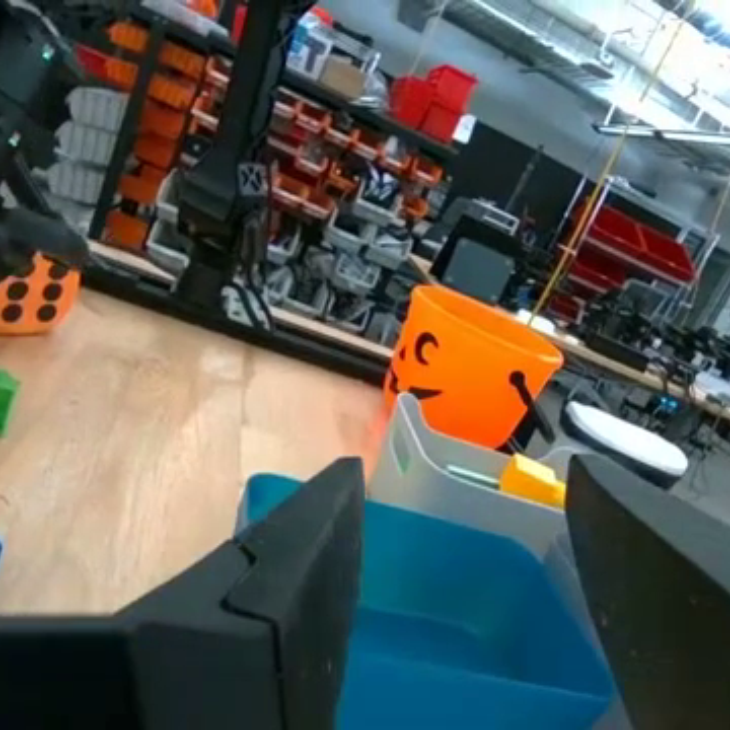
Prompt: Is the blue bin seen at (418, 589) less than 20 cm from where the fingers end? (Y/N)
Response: N

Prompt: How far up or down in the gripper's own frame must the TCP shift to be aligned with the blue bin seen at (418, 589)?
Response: 20.6 cm down

